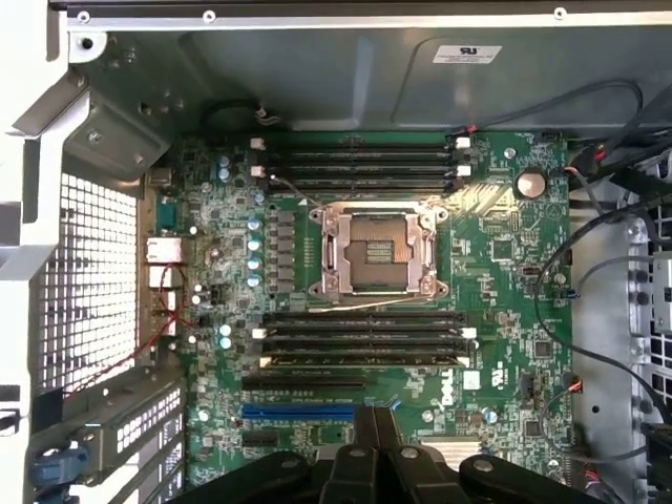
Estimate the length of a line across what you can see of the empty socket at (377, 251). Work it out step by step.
Physical span ≈ 8.1 cm
Edges: (322, 251), (434, 251)
Span in the image = 434 - 322 = 112 px
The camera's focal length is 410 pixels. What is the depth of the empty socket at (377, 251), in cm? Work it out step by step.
Distance = focal length × physical span / span in the image = 410 × 8.1 / 112 = 29.7 cm
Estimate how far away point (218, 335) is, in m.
0.306
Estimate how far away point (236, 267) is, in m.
0.308
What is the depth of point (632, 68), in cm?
21.4
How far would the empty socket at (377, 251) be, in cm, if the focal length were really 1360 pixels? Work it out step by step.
Distance = focal length × physical span / span in the image = 1360 × 8.1 / 112 = 98.4 cm
